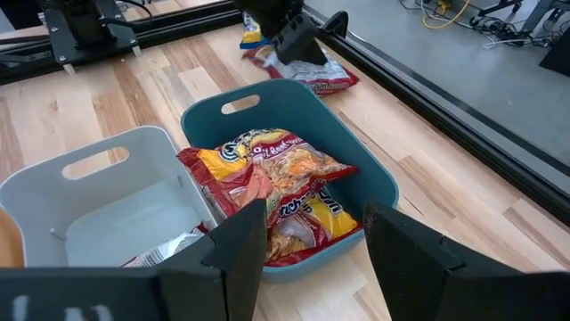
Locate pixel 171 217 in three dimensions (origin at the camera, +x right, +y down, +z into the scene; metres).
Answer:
(-0.129, 0.058, 0.318)

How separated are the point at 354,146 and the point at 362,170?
25 millimetres

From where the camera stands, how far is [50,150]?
38.6 centimetres

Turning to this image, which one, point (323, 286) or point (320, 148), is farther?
point (320, 148)

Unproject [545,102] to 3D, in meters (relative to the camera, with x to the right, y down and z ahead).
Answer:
(1.887, -0.448, 2.136)

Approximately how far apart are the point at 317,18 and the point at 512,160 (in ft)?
1.462

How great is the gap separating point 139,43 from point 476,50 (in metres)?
2.956

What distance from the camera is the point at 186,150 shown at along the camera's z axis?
0.251m

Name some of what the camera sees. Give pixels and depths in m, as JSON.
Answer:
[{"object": "teal bin", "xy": [374, 182], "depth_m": 0.277}]

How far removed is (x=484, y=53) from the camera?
2.564 m

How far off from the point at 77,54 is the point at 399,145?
1.779 ft

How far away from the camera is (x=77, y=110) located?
43.9cm

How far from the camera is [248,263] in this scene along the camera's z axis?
0.253 ft

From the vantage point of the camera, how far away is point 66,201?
29.2 cm

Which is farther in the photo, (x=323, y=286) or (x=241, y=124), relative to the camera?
(x=241, y=124)

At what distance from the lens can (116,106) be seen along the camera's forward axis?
445 mm

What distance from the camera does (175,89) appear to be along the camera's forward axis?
47.5cm
